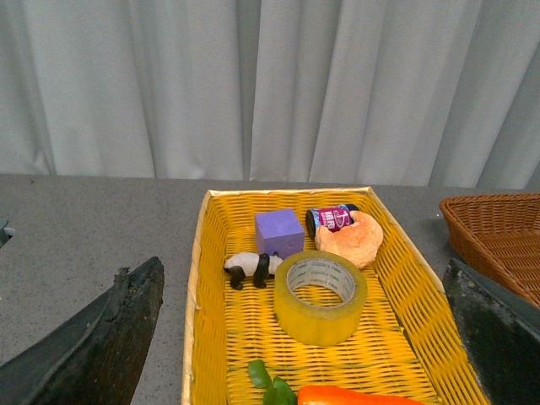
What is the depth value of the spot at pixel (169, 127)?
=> ~65 cm
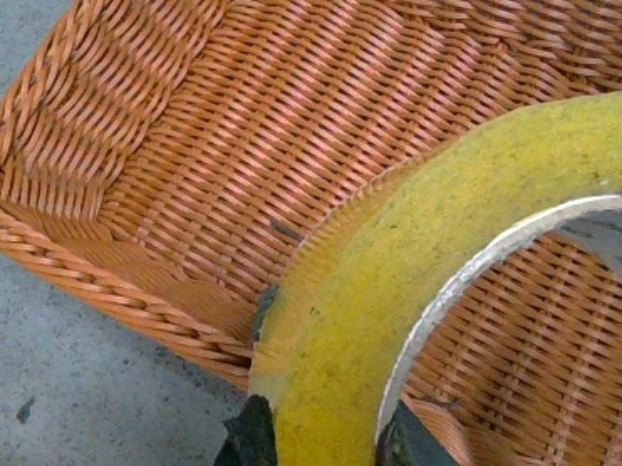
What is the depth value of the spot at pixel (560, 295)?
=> ~29 cm
